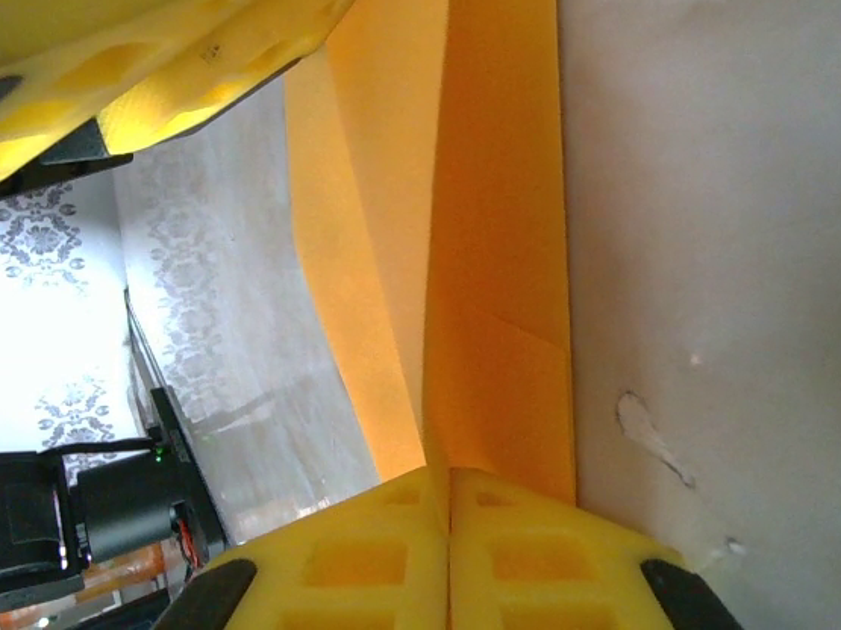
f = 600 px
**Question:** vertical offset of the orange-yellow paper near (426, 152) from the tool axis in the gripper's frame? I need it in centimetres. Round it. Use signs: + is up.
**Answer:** 5

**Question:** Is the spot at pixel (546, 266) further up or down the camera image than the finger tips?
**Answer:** Up

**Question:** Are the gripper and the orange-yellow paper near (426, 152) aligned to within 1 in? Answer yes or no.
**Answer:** No

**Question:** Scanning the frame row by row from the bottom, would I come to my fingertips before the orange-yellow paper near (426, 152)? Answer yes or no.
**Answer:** Yes

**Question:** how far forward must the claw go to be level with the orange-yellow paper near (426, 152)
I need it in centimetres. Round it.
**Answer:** 2

